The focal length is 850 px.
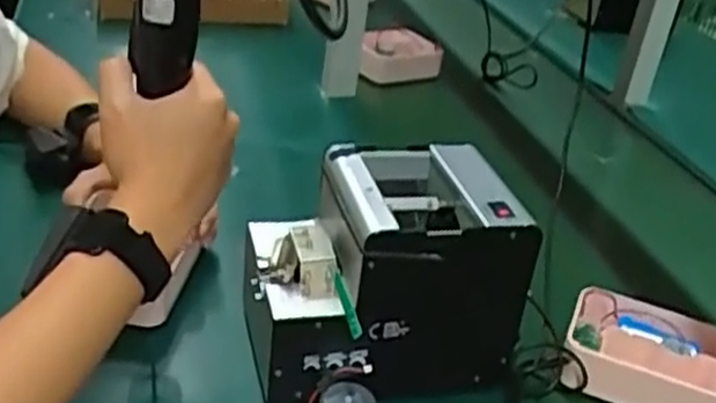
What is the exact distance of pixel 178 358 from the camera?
637mm

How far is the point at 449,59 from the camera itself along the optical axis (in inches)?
48.72

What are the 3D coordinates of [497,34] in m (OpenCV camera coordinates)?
(0.220, -0.262, 1.330)

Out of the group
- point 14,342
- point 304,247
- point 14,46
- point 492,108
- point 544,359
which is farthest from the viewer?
point 492,108

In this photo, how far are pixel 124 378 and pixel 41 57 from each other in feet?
1.46

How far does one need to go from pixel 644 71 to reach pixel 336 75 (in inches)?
17.87

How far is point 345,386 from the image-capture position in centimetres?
58.0

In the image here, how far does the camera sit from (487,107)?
1291 millimetres

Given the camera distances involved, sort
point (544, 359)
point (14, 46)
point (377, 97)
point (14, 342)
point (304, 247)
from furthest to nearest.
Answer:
point (377, 97) → point (14, 46) → point (544, 359) → point (304, 247) → point (14, 342)

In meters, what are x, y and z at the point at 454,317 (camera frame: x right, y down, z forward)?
(0.066, 0.080, 0.578)

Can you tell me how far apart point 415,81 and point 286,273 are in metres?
0.69

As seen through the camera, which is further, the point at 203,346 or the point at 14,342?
the point at 203,346

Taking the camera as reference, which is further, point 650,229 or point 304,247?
point 650,229

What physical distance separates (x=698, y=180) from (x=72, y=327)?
103.8 centimetres

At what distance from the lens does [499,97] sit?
50.60 inches

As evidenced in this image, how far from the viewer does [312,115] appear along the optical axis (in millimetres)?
1090

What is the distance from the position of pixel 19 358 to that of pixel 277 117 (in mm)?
661

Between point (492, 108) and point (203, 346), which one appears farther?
point (492, 108)

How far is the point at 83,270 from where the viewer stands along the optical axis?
48.8 cm

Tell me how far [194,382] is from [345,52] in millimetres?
552

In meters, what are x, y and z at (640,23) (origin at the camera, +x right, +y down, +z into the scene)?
(0.390, -0.245, 1.169)

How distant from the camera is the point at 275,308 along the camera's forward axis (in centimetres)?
57.4

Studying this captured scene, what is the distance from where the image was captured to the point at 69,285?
47.6cm
